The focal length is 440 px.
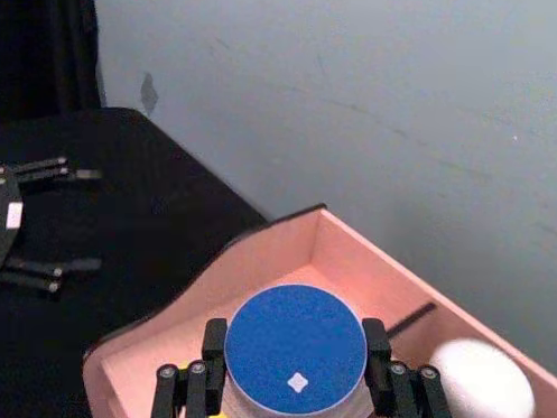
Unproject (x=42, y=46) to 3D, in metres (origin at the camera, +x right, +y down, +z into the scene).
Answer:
(-0.440, -0.303, 0.803)

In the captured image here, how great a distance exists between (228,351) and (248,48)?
0.414 m

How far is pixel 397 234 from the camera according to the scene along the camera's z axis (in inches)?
15.96

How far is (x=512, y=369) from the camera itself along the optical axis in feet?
0.523

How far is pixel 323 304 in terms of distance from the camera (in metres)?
0.155

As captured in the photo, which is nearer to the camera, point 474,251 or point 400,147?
point 474,251

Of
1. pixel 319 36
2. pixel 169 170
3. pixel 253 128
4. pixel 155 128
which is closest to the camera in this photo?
pixel 319 36

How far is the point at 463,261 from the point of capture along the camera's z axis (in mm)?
358

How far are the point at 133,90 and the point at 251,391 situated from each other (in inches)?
29.25

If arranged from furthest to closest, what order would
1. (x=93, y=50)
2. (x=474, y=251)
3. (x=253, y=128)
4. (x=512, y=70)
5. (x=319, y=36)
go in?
(x=93, y=50)
(x=253, y=128)
(x=319, y=36)
(x=474, y=251)
(x=512, y=70)

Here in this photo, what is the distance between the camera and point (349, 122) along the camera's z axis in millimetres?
409

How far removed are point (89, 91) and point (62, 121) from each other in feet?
0.631

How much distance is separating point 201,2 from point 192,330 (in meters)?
0.416

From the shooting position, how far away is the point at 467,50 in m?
0.302

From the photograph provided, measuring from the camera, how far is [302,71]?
0.436 metres

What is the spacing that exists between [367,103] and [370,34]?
0.058 meters

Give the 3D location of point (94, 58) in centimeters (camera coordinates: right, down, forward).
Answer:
(-36.7, -30.1, 86.6)

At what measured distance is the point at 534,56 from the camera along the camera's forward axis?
0.272m

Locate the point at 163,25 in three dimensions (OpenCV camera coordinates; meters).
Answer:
(-0.167, -0.266, 0.627)

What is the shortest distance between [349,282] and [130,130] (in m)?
0.518

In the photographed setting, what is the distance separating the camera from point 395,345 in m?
0.253

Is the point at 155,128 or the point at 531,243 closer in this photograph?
the point at 531,243

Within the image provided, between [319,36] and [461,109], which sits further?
[319,36]
